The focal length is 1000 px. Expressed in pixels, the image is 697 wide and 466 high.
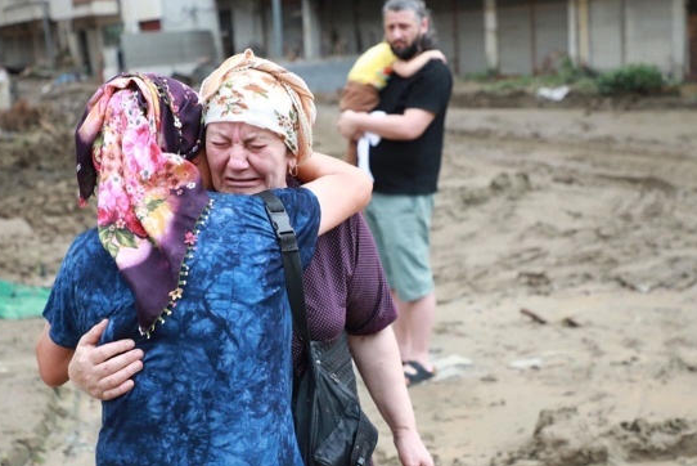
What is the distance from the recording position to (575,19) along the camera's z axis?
20.7m

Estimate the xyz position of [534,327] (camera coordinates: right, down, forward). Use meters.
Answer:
(1.14, 0.58, 6.11)

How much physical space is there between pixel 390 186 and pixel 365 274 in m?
2.60

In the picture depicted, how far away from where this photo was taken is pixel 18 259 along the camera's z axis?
7959mm

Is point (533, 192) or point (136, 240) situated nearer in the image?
point (136, 240)

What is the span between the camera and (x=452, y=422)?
4584 millimetres

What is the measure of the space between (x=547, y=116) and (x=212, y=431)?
576 inches

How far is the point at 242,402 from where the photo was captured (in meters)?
1.80

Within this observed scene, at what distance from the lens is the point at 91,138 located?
1842mm

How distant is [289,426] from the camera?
1.91m

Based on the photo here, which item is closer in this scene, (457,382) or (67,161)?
(457,382)

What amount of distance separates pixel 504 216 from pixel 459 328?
10.2ft

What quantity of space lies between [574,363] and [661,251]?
8.86 ft

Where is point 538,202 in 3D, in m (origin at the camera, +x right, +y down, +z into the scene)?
(1.80, -0.29, 9.51)

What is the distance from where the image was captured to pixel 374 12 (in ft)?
90.4

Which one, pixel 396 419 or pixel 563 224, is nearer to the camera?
pixel 396 419

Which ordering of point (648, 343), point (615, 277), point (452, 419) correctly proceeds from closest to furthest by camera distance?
point (452, 419), point (648, 343), point (615, 277)

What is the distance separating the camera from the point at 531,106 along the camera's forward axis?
17.4 meters

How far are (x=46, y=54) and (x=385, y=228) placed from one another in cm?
4736

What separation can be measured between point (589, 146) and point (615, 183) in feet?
9.51

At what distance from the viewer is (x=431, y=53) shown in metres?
4.69

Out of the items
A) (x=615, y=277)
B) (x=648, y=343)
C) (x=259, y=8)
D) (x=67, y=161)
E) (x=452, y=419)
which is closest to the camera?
(x=452, y=419)

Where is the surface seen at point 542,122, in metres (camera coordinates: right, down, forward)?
(2.97, -1.69, 15.30)
